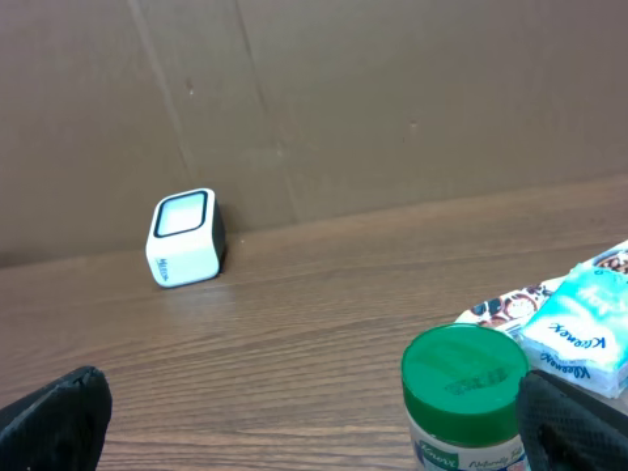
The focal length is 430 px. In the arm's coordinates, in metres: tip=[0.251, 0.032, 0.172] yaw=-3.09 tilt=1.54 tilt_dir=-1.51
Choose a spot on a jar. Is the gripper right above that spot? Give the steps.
Jar: pixel (466, 361)
Going straight down, the gripper lands: below the picture
Gap right in the picture: about 0.056 m
Gap up in the picture: about 0.100 m
Picture right, in the arm's axes = (cos(yaw), sin(yaw)) = (cos(-3.09), sin(-3.09)) = (-0.999, -0.052)
Picture up, in the arm's axes = (-sin(yaw), cos(yaw)) = (0.052, -0.999)
Move = gap right * picture right + gap up * picture up = 0.056 * (-0.999, -0.052) + 0.100 * (0.052, -0.999) = (-0.051, -0.103) m
Goal = tip + move = (0.251, 0.032) + (-0.051, -0.103) = (0.200, -0.071) m
Distance to move = sqrt((-0.051)^2 + (-0.103)^2) = 0.115 m
Lined up (within 0.02 m)? 0.115 >= 0.02, so no
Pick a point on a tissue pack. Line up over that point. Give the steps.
Tissue pack: pixel (594, 331)
Going straight down, the gripper lands: below the picture
Gap right in the picture: about 0.124 m
Gap up in the picture: about 0.104 m
Picture right, in the arm's axes = (cos(yaw), sin(yaw)) = (cos(-3.09), sin(-3.09)) = (-0.999, -0.052)
Picture up, in the arm's axes = (-sin(yaw), cos(yaw)) = (0.052, -0.999)
Move = gap right * picture right + gap up * picture up = 0.124 * (-0.999, -0.052) + 0.104 * (0.052, -0.999) = (-0.118, -0.110) m
Goal = tip + move = (0.251, 0.032) + (-0.118, -0.110) = (0.133, -0.078) m
Distance to move = sqrt((-0.118)^2 + (-0.110)^2) = 0.161 m
Lined up to begin with (within 0.02 m)? 0.161 >= 0.02, so no
